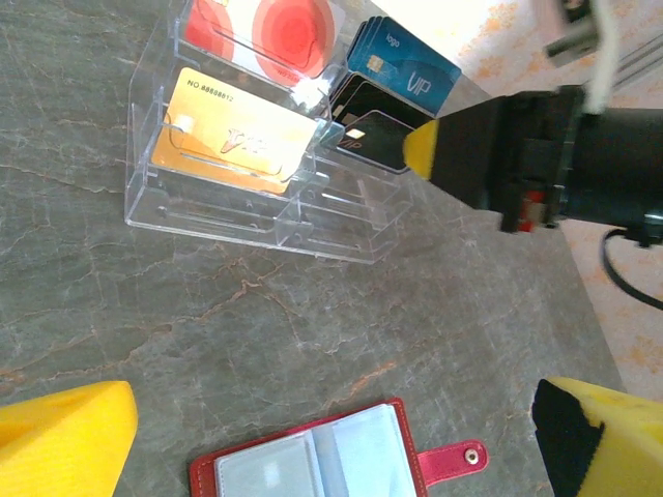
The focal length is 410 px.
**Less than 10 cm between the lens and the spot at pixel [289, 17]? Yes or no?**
No

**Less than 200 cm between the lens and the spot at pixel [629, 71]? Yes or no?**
Yes

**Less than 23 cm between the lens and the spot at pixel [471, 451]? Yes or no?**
No

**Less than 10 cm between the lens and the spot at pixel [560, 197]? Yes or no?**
No

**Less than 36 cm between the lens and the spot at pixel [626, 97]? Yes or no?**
No

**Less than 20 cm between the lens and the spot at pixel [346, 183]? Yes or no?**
No

